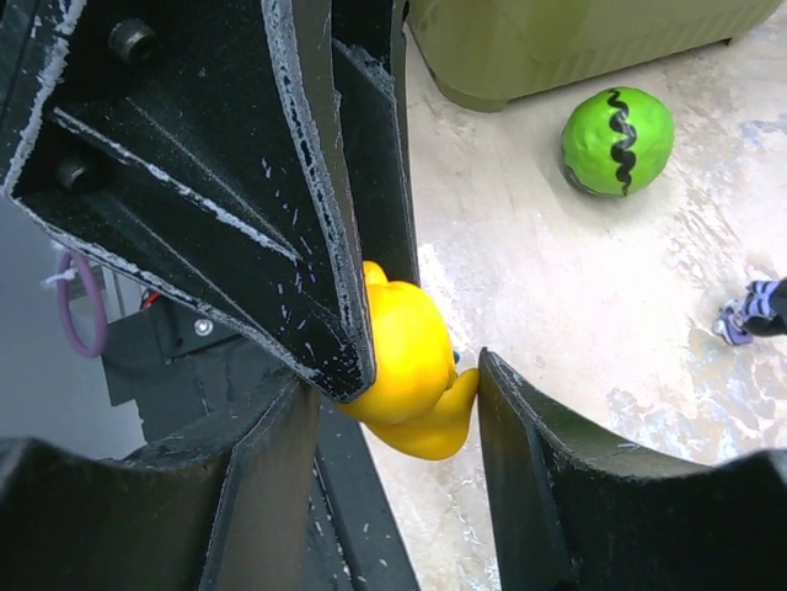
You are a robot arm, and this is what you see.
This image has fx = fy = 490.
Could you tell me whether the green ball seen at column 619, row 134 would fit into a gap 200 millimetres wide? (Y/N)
Y
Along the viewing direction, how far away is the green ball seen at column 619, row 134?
347 millimetres
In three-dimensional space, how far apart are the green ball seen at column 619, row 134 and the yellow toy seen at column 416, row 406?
308 millimetres
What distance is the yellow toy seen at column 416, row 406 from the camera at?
124 millimetres
